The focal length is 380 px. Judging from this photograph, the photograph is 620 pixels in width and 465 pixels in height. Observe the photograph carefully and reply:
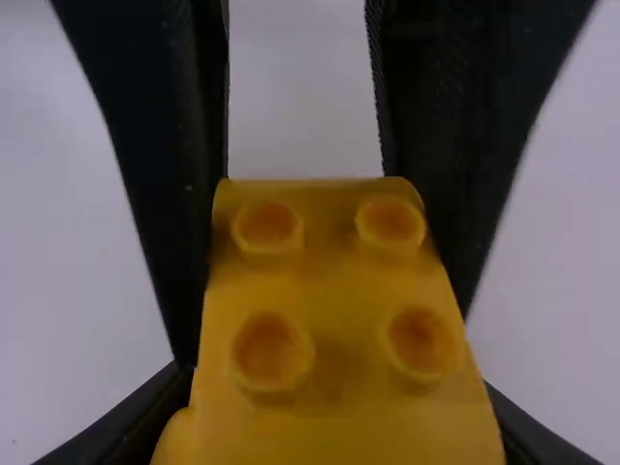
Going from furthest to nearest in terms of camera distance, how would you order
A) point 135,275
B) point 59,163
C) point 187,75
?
point 59,163 > point 135,275 > point 187,75

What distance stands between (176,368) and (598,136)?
197 millimetres

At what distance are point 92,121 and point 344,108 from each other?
114 millimetres

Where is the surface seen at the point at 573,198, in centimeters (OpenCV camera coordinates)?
(10.3, -1.5, 14.8)

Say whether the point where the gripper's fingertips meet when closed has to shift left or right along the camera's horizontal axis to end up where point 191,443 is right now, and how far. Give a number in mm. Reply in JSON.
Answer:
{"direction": "left", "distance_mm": 17}

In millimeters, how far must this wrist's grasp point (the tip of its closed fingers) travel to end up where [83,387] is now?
64

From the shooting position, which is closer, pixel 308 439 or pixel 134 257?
pixel 308 439

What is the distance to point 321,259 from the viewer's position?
0.061 metres

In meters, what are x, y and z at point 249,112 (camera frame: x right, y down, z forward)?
(-0.028, -0.057, 0.175)

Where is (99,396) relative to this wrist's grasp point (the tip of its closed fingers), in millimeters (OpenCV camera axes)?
(-58, 9, 8)

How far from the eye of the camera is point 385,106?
8.1 cm

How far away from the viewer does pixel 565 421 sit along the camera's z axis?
0.326 feet

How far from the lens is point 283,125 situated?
0.170 m

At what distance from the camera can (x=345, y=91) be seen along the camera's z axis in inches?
7.33

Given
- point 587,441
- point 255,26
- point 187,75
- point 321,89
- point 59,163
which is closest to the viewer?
point 187,75

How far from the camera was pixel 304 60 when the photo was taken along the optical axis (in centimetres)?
20.2

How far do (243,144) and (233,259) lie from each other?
111 mm

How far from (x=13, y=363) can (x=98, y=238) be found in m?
0.044

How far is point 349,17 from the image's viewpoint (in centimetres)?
23.3

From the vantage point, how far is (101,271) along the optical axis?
0.406ft

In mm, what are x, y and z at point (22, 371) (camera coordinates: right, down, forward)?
(-81, 38, 105)

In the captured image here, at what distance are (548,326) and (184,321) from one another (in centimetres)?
10.8

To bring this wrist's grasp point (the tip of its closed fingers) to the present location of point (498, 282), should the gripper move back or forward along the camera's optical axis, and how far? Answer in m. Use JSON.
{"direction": "forward", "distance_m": 0.029}

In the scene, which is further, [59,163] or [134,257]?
[59,163]

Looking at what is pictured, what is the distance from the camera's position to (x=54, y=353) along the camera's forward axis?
0.109 m

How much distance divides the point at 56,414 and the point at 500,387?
12.0 cm
